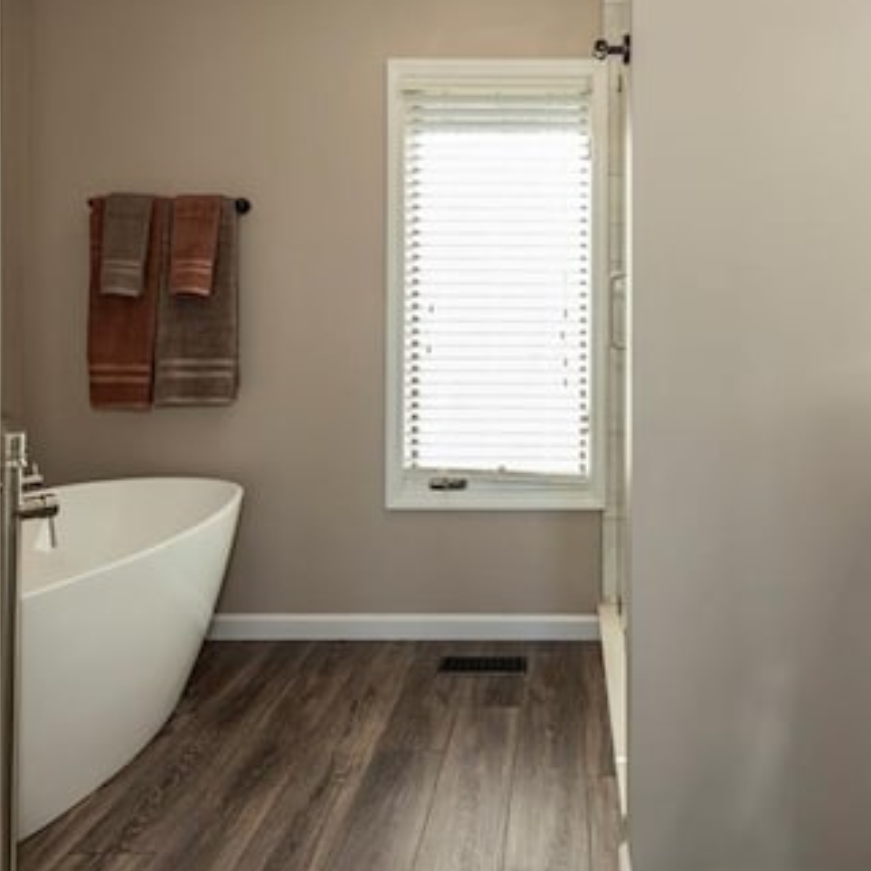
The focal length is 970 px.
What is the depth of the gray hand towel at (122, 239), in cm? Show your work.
Endpoints: (128, 193), (118, 296)
Physical size ≈ 36.7 cm
Size in pixels = sqrt((128 - 118)^2 + (296 - 193)^2) = 103 px
Depth = focal length * physical size / size in pixels = 970 * 36.7 / 103 = 345.6 cm
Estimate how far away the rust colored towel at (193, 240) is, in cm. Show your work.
Endpoints: (199, 194), (192, 297)
Physical size ≈ 36.4 cm
Size in pixels = sqrt((199 - 192)^2 + (297 - 194)^2) = 103 px
Depth = focal length * physical size / size in pixels = 970 * 36.4 / 103 = 342.8 cm
